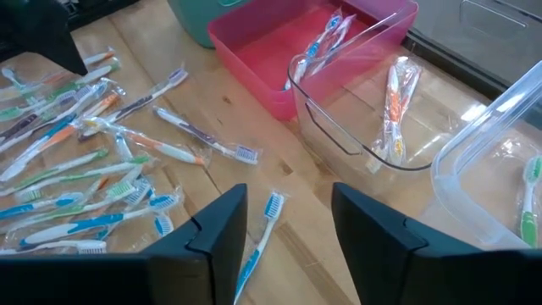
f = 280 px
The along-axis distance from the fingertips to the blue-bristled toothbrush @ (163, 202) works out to 16 centimetres.
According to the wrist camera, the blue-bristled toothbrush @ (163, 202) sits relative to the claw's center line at 10 centimetres down.
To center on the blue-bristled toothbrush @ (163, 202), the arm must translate left.
